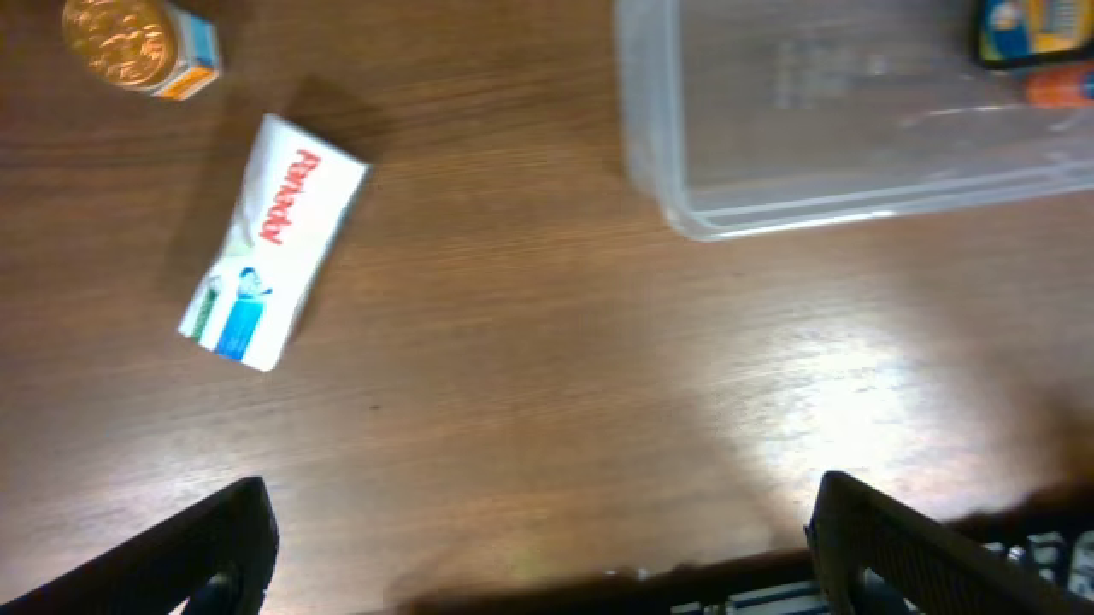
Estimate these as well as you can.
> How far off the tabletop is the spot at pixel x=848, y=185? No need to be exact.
0 inches
